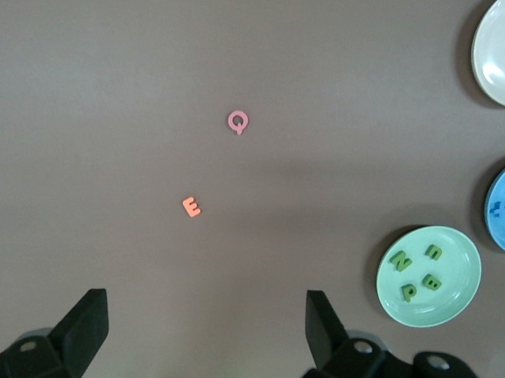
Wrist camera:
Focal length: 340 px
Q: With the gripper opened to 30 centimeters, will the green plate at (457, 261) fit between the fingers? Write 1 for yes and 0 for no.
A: 1
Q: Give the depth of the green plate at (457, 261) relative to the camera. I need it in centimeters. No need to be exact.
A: The camera is separated from the green plate at (457, 261) by 64 centimeters.
